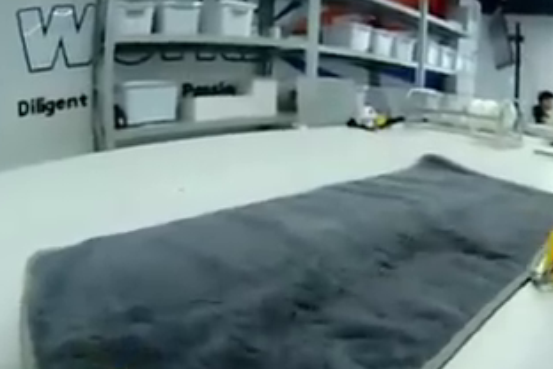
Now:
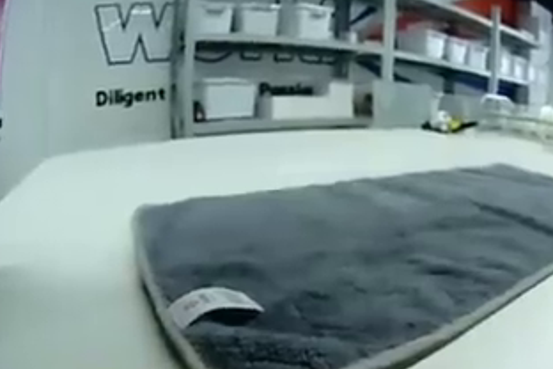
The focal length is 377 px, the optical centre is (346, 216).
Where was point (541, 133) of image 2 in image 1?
[472, 126]
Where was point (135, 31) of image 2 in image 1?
[56, 35]
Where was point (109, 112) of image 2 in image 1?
[30, 122]
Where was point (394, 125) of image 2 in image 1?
[319, 123]
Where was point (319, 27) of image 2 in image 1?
[242, 24]
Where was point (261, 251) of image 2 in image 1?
[153, 315]
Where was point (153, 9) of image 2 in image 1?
[74, 11]
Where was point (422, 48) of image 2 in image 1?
[348, 42]
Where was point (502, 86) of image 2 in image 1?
[429, 77]
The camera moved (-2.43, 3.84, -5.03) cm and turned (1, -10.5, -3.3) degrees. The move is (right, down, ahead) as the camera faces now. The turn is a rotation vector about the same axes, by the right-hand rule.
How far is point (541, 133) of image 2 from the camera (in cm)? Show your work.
In image 1: (472, 126)
Lens distortion: too large to triangulate
Depth ≈ 125.8 cm
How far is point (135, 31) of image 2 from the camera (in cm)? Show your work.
In image 1: (56, 35)
Lens distortion: too large to triangulate
Depth ≈ 213.1 cm
